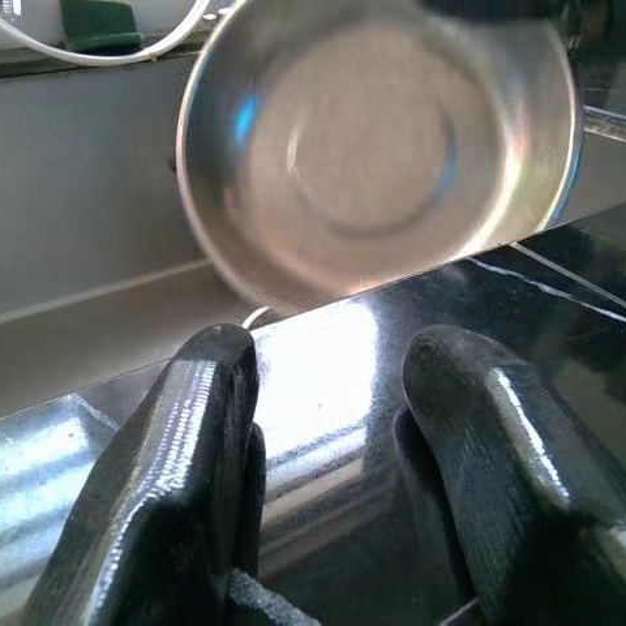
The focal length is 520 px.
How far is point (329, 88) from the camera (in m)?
0.267
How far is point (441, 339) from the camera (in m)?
0.089
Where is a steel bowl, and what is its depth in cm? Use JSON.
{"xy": [371, 142], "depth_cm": 27.0}
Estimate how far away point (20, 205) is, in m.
0.481
